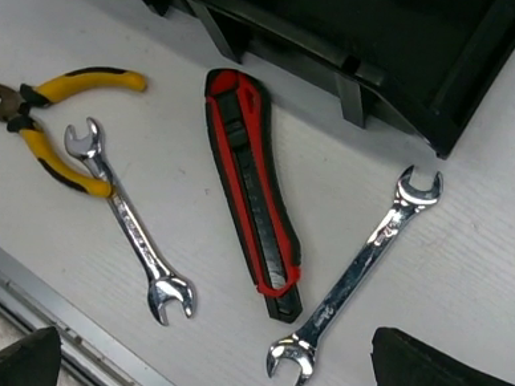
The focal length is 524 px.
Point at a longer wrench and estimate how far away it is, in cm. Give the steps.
Location: (353, 276)
Edge pixels: (291, 359), (416, 188)
Span in the image = sqrt((416 - 291)^2 + (359 - 188)^2) = 212 px
Real span ≈ 12.1 cm
Distance from the camera = focal length * real span / span in the image = 524 * 12.1 / 212 = 29.9 cm
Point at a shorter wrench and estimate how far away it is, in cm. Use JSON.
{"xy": [127, 223], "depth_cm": 34.1}
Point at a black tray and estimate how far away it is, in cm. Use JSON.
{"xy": [479, 57], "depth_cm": 25.4}
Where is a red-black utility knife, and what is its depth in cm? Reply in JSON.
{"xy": [254, 190], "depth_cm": 30.5}
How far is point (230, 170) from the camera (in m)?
0.310
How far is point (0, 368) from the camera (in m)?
0.112
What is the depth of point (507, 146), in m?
0.282
